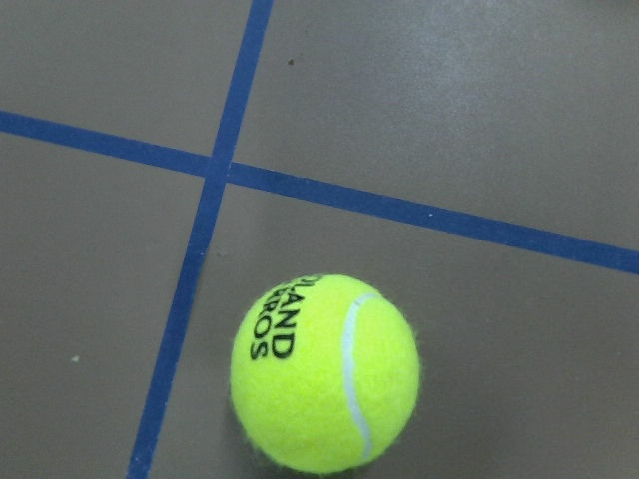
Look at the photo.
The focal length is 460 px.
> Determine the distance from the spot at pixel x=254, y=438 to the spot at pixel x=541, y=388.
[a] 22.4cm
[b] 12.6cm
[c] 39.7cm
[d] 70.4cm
b
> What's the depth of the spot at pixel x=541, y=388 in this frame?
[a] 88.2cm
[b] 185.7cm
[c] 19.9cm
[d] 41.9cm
c
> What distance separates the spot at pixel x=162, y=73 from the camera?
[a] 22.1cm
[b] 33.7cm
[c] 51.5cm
a
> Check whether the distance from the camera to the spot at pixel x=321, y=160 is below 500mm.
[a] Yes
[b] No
a
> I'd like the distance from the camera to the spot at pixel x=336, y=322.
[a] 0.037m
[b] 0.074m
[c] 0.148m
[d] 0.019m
c
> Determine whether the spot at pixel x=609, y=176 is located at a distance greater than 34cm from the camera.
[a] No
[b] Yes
a
